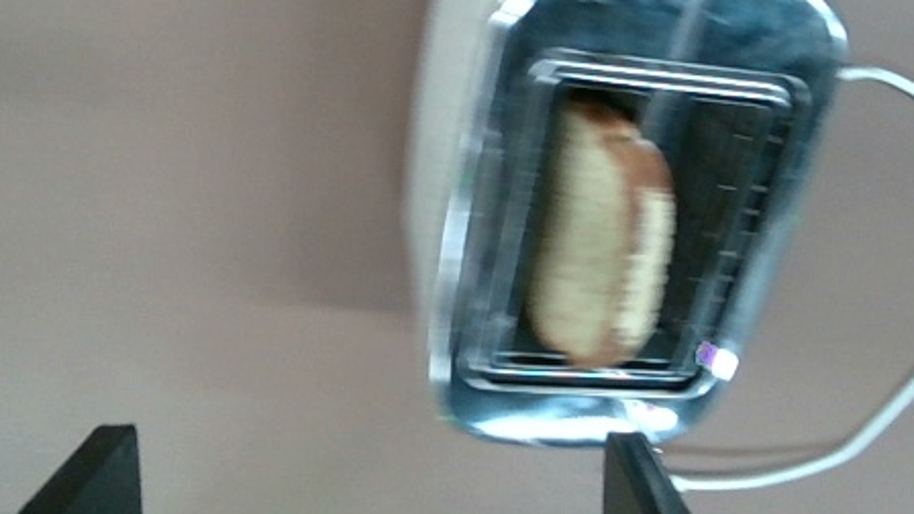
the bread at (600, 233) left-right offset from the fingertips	7.9 cm right
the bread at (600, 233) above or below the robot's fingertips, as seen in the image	above
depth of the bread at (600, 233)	31.4 cm
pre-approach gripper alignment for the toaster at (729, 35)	12.8 cm right and 9.1 cm up
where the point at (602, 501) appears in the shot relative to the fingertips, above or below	below
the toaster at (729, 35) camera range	30.5 cm
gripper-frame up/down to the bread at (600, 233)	1.3 cm up
